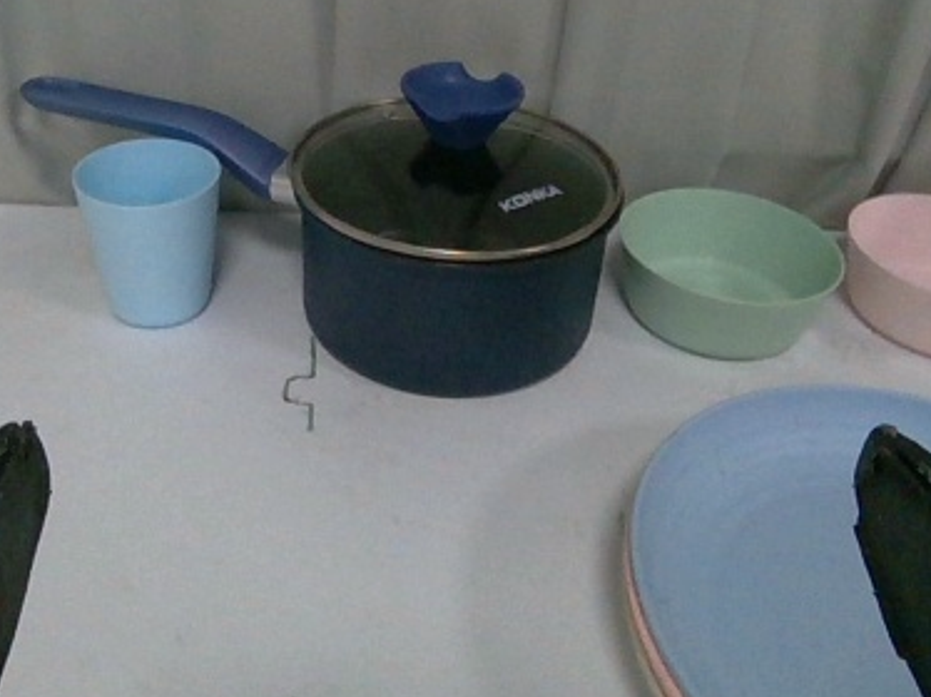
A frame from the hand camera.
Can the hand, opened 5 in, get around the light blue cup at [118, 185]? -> Yes
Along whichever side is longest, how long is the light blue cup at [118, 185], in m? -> 0.103 m
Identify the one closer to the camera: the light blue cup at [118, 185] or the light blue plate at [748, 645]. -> The light blue plate
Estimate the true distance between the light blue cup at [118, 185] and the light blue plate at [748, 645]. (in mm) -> 373 mm
